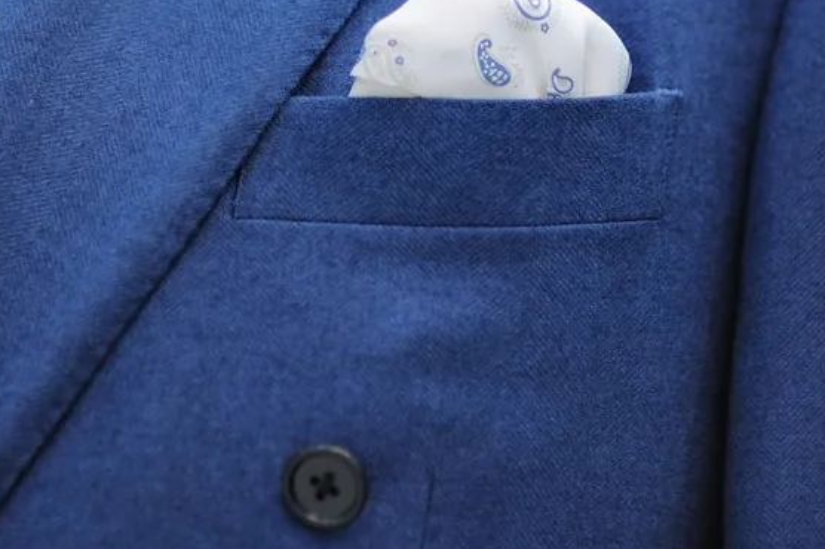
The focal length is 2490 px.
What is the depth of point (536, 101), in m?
0.57
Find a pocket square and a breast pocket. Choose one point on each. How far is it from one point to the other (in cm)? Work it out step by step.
Pocket square: pixel (490, 39), depth ≈ 56.4 cm
Breast pocket: pixel (465, 160), depth ≈ 56.5 cm
Gap across the image ≈ 2.8 cm
Depth gap = 56.5 - 56.4 = 0.1 cm
Distance = √(gap across the image² + depth gap²) = √(2.8² + 0.1²) = 2.8 cm
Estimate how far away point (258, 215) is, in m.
0.56
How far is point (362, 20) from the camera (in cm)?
58.0
